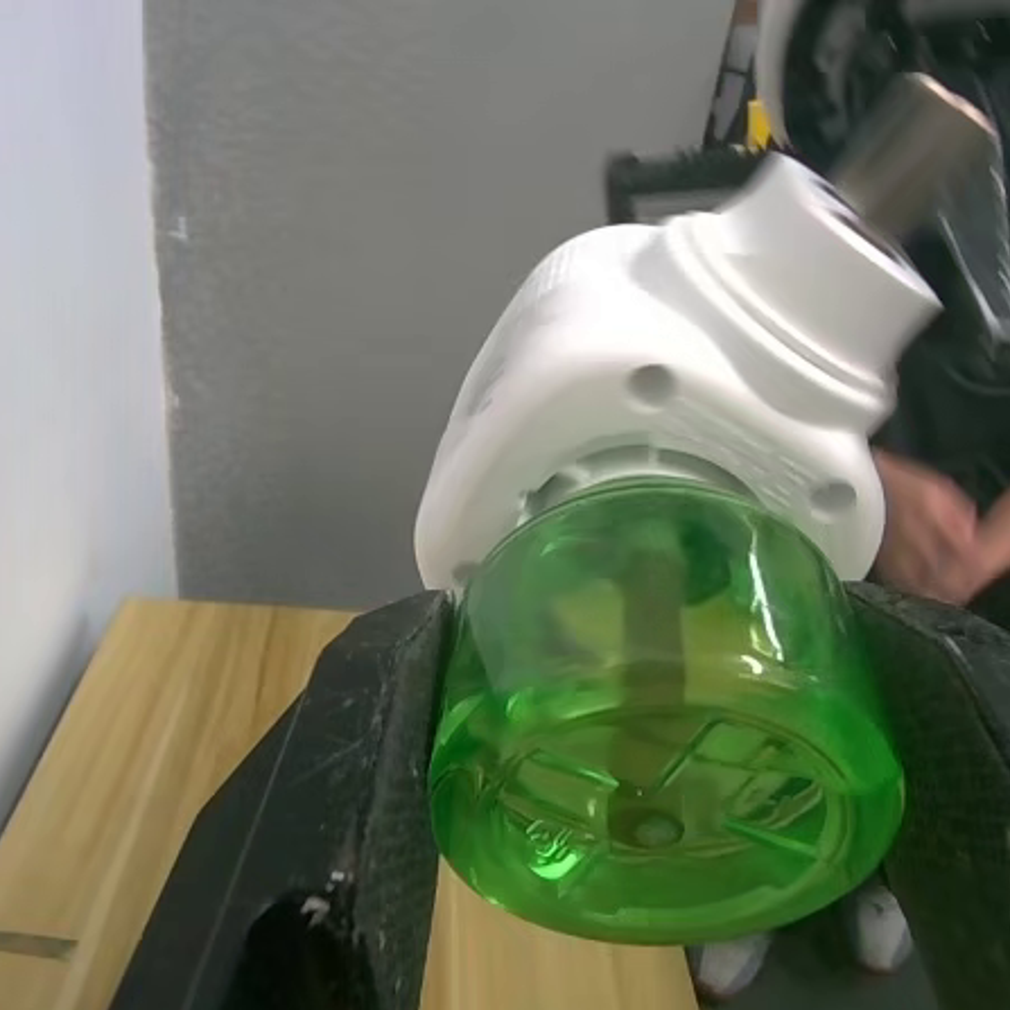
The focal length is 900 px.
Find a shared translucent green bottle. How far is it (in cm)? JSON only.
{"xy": [656, 703], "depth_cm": 7.5}
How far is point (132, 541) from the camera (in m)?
0.579
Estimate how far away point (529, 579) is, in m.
0.089
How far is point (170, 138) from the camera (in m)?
0.546
